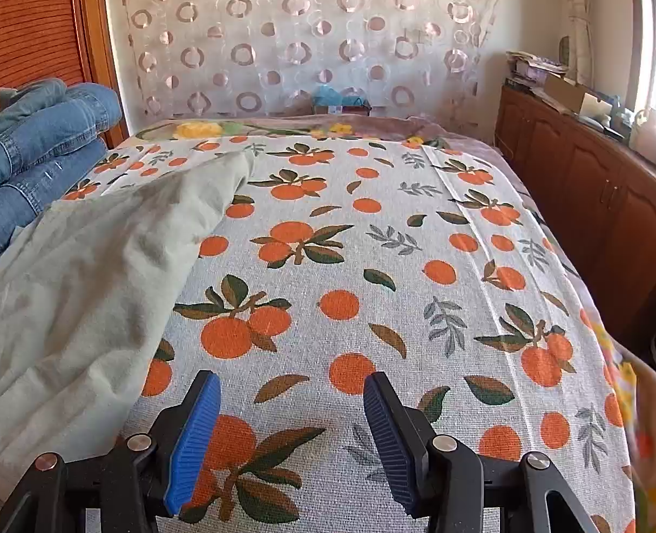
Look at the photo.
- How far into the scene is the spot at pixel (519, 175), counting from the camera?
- 1621 mm.
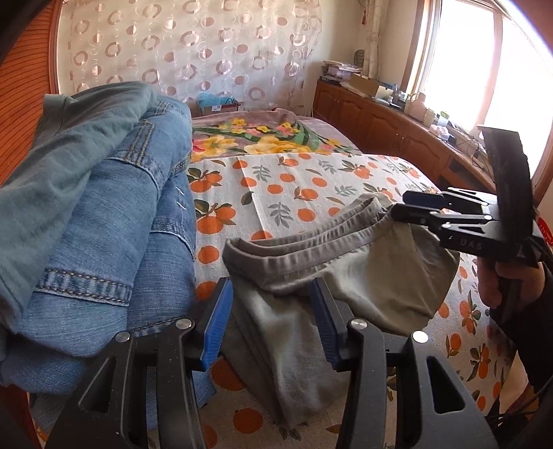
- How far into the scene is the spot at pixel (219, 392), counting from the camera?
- 107 mm.
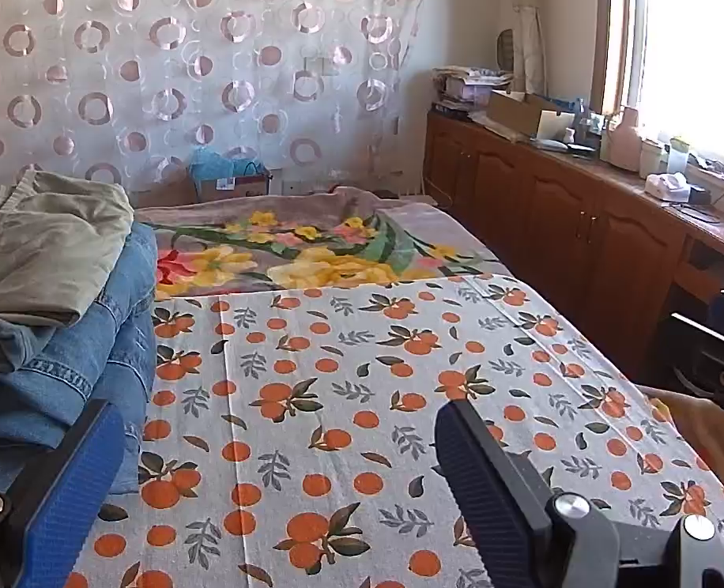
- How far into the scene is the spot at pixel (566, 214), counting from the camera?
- 1662 mm.
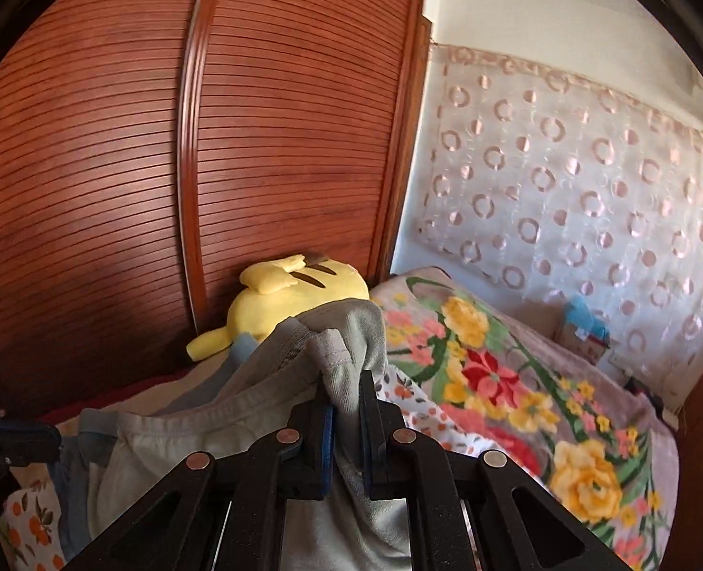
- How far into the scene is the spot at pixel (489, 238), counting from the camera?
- 1662 mm.
